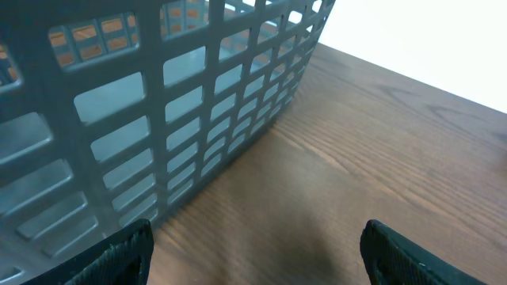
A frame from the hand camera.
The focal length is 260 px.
[request] To aim at the grey basket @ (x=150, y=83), where should the TCP go, across and up or down?
[reply] Left 1.7 inches, up 1.9 inches.
[request] From the fingertips, how far forward (along the gripper axis) is the grey basket?
[reply] About 1.4 inches.
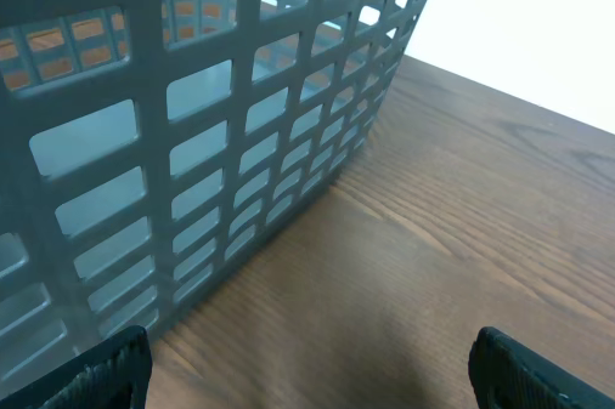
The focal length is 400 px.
[request] To aim at the grey basket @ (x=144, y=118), where should the TCP go, across and up or down?
[reply] Left 1.7 inches, up 1.9 inches.
[request] From the fingertips, how far forward (along the gripper axis) is the grey basket?
[reply] About 1.4 inches.
